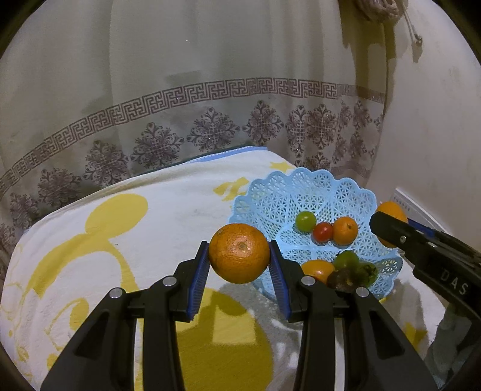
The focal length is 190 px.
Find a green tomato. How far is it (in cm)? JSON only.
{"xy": [305, 220], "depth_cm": 23.0}
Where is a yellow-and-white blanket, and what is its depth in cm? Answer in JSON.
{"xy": [120, 240], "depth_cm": 25.1}
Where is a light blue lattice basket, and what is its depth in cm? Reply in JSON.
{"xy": [301, 192], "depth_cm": 27.3}
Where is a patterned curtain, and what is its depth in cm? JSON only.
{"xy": [210, 105], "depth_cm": 42.8}
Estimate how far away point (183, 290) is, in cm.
7.4
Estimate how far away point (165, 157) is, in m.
0.458
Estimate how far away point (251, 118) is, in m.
0.488
